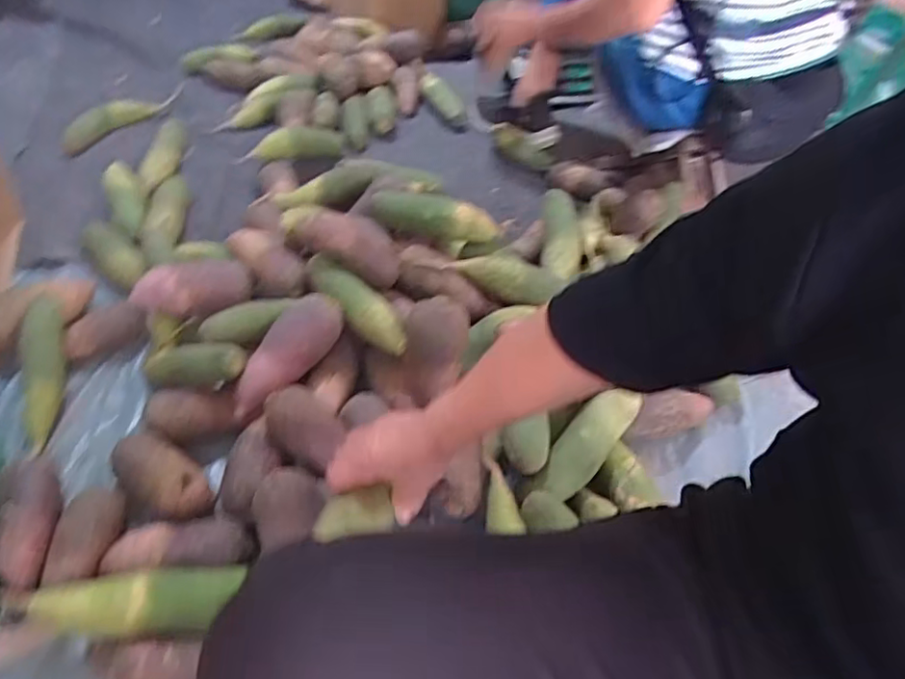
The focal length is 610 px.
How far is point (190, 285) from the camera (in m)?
0.855
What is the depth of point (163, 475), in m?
0.700
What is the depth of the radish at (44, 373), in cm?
79.6
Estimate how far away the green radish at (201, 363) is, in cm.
80.9
